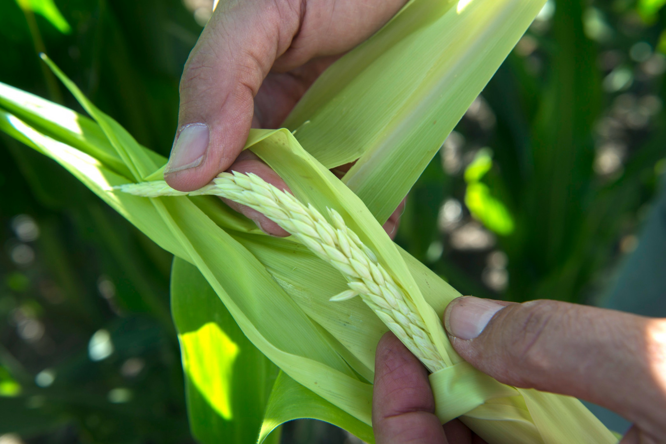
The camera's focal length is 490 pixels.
When you look at this photo, can you tell me which of the two, the immature corn cob at pixel 328,249 or the spot at pixel 241,364, is positioned farther away from the camera that took it?
=> spot at pixel 241,364
Which has the larger depth value, the spot at pixel 291,6 or the spot at pixel 411,347?
=> spot at pixel 291,6
Range to the spot at pixel 561,351 (centimeters)? Just the number.
=> 11.6
